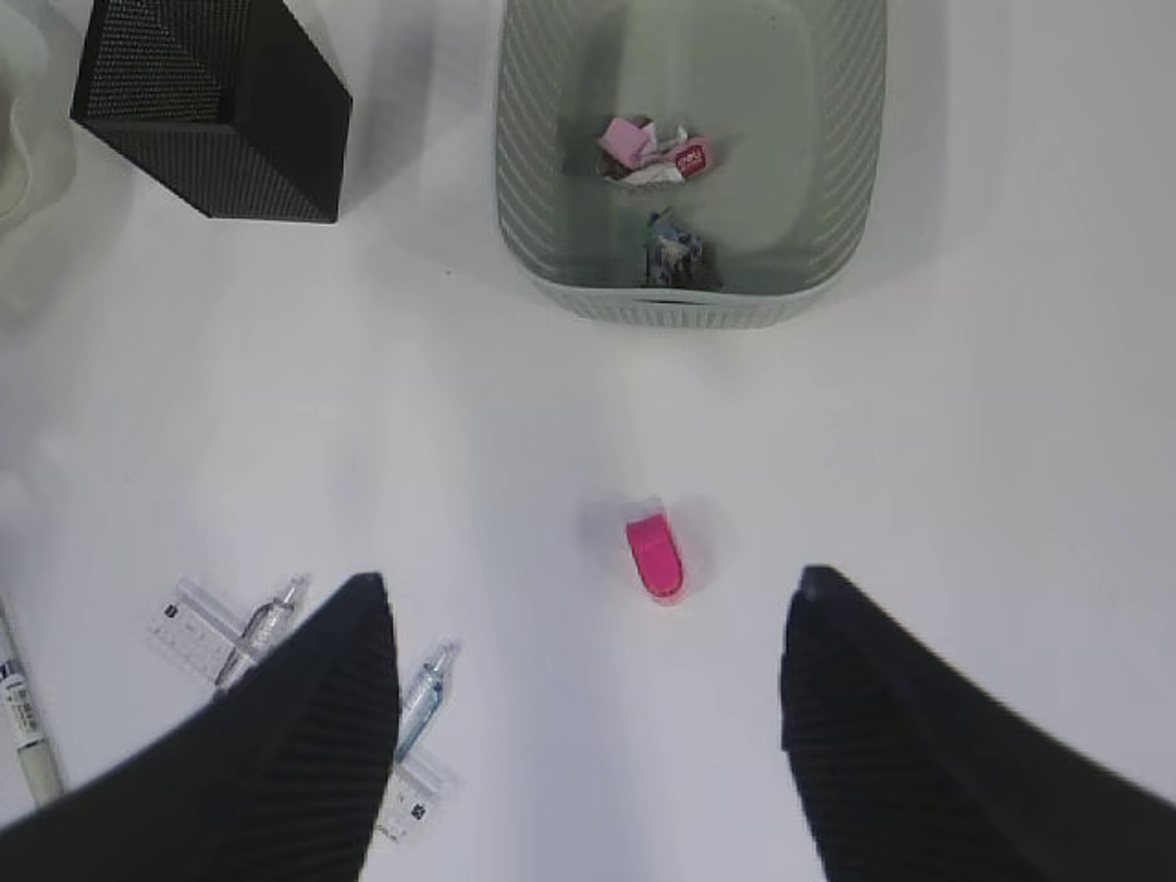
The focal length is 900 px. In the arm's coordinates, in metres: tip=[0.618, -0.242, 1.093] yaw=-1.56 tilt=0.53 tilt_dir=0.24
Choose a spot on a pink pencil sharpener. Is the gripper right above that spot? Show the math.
Pink pencil sharpener: at (656, 557)
Spot straight below the gripper: (655, 520)
Gap right in the picture: about 0.001 m
Gap up in the picture: about -0.015 m
Picture right, in the arm's axes = (cos(yaw), sin(yaw)) = (cos(-1.56), sin(-1.56)) = (0.011, -1.000)
Picture up, in the arm's axes = (-sin(yaw), cos(yaw)) = (1.000, 0.011)
Move = gap right * picture right + gap up * picture up = 0.001 * (0.011, -1.000) + (-0.015) * (1.000, 0.011) = (-0.015, -0.001) m
Goal = tip + move = (0.618, -0.242) + (-0.015, -0.001) = (0.603, -0.243) m
Distance to move = sqrt((-0.015)^2 + (-0.001)^2) = 0.015 m
Lined up (within 0.02 m)? 0.015 < 0.02, so yes
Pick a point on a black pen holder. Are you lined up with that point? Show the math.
Black pen holder: at (212, 101)
Spot straight below the gripper: (655, 520)
Gap right in the picture: about -0.229 m
Gap up in the picture: about 0.216 m
Picture right, in the arm's axes = (cos(yaw), sin(yaw)) = (cos(-1.56), sin(-1.56)) = (0.011, -1.000)
Picture up, in the arm's axes = (-sin(yaw), cos(yaw)) = (1.000, 0.011)
Move = gap right * picture right + gap up * picture up = -0.229 * (0.011, -1.000) + 0.216 * (1.000, 0.011) = (0.213, 0.231) m
Goal = tip + move = (0.618, -0.242) + (0.213, 0.231) = (0.831, -0.011) m
Distance to move = sqrt(0.213^2 + 0.231^2) = 0.314 m
Lined up (within 0.02 m)? 0.314 >= 0.02, so no
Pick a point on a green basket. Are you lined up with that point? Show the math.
Green basket: at (535, 221)
Spot straight below the gripper: (655, 520)
Gap right in the picture: about -0.055 m
Gap up in the picture: about 0.141 m
Picture right, in the arm's axes = (cos(yaw), sin(yaw)) = (cos(-1.56), sin(-1.56)) = (0.011, -1.000)
Picture up, in the arm's axes = (-sin(yaw), cos(yaw)) = (1.000, 0.011)
Move = gap right * picture right + gap up * picture up = -0.055 * (0.011, -1.000) + 0.141 * (1.000, 0.011) = (0.140, 0.057) m
Goal = tip + move = (0.618, -0.242) + (0.140, 0.057) = (0.758, -0.185) m
Distance to move = sqrt(0.140^2 + 0.057^2) = 0.151 m
Lined up (within 0.02 m)? 0.151 >= 0.02, so no
